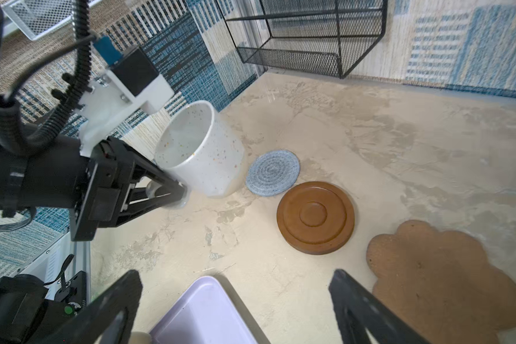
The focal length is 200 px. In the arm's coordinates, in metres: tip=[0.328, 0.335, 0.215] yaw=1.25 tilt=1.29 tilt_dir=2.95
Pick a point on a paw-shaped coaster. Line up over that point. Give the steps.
Paw-shaped coaster: at (442, 280)
Going straight down, the gripper lands at: (303, 339)
Gap right in the image: about 0.152 m
Gap up in the image: about 0.036 m
Image right, in the arm's axes = (cos(yaw), sin(yaw)) = (cos(1.25), sin(1.25)) = (0.315, 0.949)
Image up, in the arm's axes = (-sin(yaw), cos(yaw)) = (-0.949, 0.315)
Move = gap right * image right + gap up * image up = 0.152 * (0.315, 0.949) + 0.036 * (-0.949, 0.315) = (0.014, 0.156) m
Goal = tip + move = (0.328, 0.335) + (0.014, 0.156) = (0.342, 0.491) m
Length of the move = sqrt(0.014^2 + 0.156^2) = 0.157 m
Lined up already (within 0.02 m)? 0.157 >= 0.02, so no
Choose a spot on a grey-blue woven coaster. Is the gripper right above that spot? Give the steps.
Grey-blue woven coaster: at (272, 173)
Going straight down, the gripper lands at: (303, 339)
Gap right in the image: about 0.003 m
Gap up in the image: about 0.235 m
Image right, in the arm's axes = (cos(yaw), sin(yaw)) = (cos(1.25), sin(1.25)) = (0.315, 0.949)
Image up, in the arm's axes = (-sin(yaw), cos(yaw)) = (-0.949, 0.315)
Move = gap right * image right + gap up * image up = 0.003 * (0.315, 0.949) + 0.235 * (-0.949, 0.315) = (-0.222, 0.077) m
Goal = tip + move = (0.328, 0.335) + (-0.222, 0.077) = (0.106, 0.412) m
Length of the move = sqrt((-0.222)^2 + 0.077^2) = 0.235 m
Lined up (within 0.02 m)? 0.235 >= 0.02, so no
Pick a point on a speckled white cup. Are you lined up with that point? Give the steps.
Speckled white cup: at (201, 151)
Going straight down, the gripper lands at: (303, 339)
Gap right in the image: about -0.038 m
Gap up in the image: about 0.121 m
Image right, in the arm's axes = (cos(yaw), sin(yaw)) = (cos(1.25), sin(1.25)) = (0.315, 0.949)
Image up, in the arm's axes = (-sin(yaw), cos(yaw)) = (-0.949, 0.315)
Move = gap right * image right + gap up * image up = -0.038 * (0.315, 0.949) + 0.121 * (-0.949, 0.315) = (-0.127, 0.002) m
Goal = tip + move = (0.328, 0.335) + (-0.127, 0.002) = (0.201, 0.337) m
Length of the move = sqrt((-0.127)^2 + 0.002^2) = 0.127 m
Lined up (within 0.02 m)? 0.127 >= 0.02, so no
